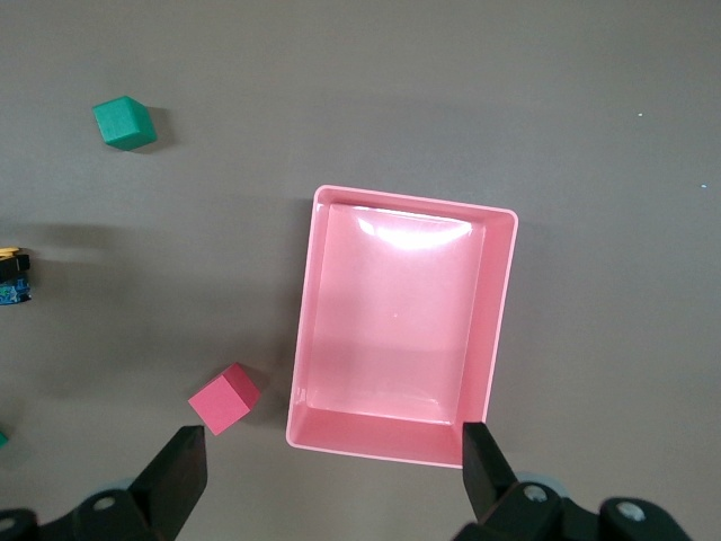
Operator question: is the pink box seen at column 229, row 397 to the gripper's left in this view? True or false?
True.
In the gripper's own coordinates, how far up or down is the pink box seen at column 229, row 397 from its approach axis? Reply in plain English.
Shift 15.0 cm down.
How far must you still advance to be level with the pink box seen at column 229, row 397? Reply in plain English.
About 39.2 cm, forward only.
